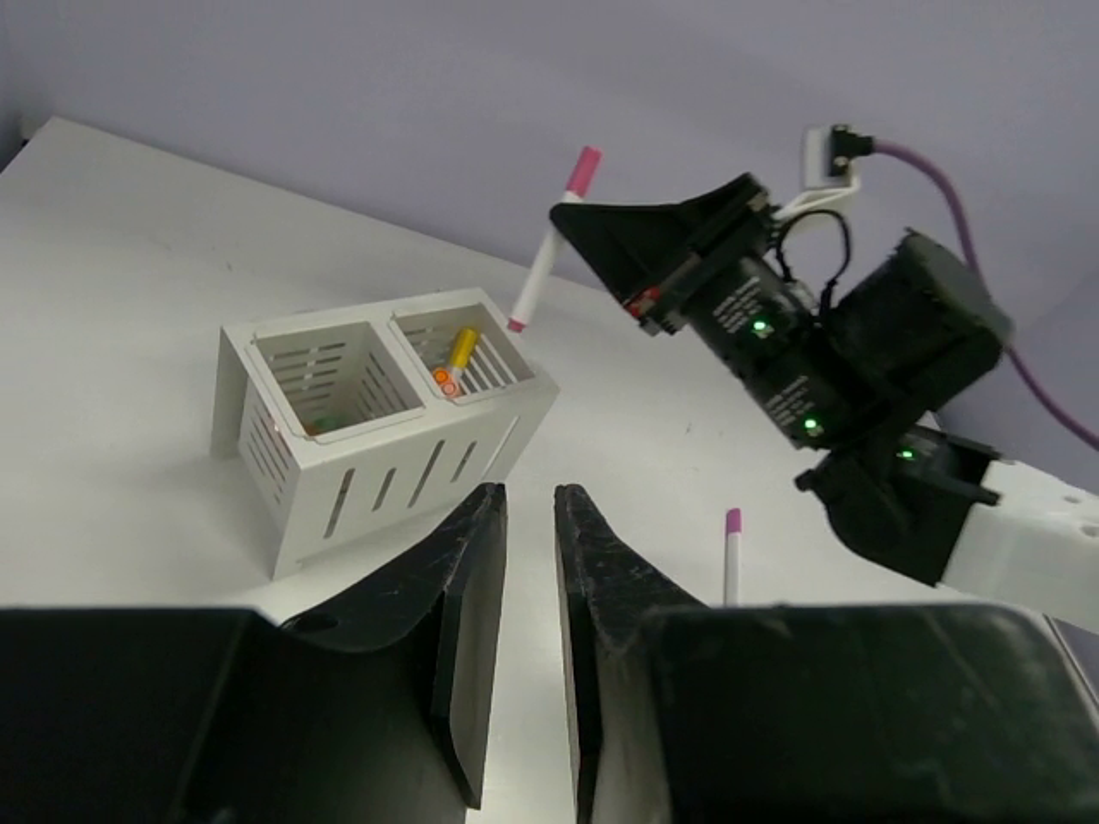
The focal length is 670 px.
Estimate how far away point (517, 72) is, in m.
0.63
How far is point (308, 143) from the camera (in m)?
0.66
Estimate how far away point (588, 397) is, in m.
0.67
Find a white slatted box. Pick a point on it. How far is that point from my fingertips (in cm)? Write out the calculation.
Where the fingertips would meet: at (527, 495), depth: about 14.9 cm
White slatted box: at (409, 450), depth: about 40.5 cm
Forward = object depth - fingertip depth = 40.5 - 14.9 = 25.6 cm
Right of the fingertips: about -8.1 cm
Down from the fingertips: about 0.1 cm
Distance = sqrt(forward^2 + right^2 + down^2) = sqrt(25.6^2 + (-8.1)^2 + 0.1^2) = 26.9 cm
